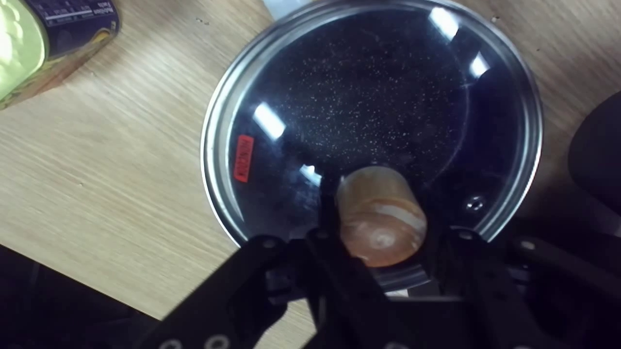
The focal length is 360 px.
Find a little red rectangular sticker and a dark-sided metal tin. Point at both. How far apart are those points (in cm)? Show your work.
Little red rectangular sticker: pixel (243, 158), depth: about 17.9 cm
Dark-sided metal tin: pixel (68, 36), depth: about 18.1 cm
Gap in the image plane: about 10.9 cm
Depth gap = 18.1 - 17.9 = 0.2 cm
Straight-line distance = sqrt(gap in the image plane^2 + depth gap^2) = sqrt(10.9^2 + 0.2^2) = 10.9 cm
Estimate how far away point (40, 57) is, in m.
0.165
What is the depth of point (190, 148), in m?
0.280
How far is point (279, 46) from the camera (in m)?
0.164
